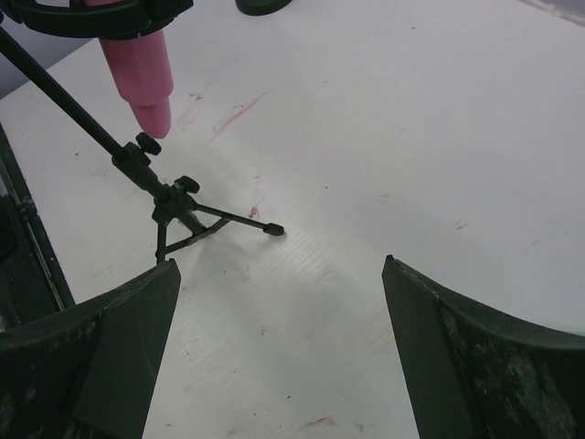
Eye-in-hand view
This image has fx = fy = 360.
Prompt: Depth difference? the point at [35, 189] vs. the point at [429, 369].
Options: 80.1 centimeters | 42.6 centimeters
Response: 42.6 centimeters

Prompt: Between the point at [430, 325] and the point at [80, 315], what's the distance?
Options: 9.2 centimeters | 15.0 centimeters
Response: 9.2 centimeters

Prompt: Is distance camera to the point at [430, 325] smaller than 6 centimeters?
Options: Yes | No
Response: No

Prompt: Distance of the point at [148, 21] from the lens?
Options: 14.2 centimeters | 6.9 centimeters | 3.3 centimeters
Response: 14.2 centimeters

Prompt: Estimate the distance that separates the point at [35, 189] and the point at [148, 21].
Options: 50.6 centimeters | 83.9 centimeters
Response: 50.6 centimeters

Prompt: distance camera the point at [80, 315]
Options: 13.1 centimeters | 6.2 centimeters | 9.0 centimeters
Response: 9.0 centimeters

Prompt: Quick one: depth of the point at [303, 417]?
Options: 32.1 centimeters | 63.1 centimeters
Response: 32.1 centimeters

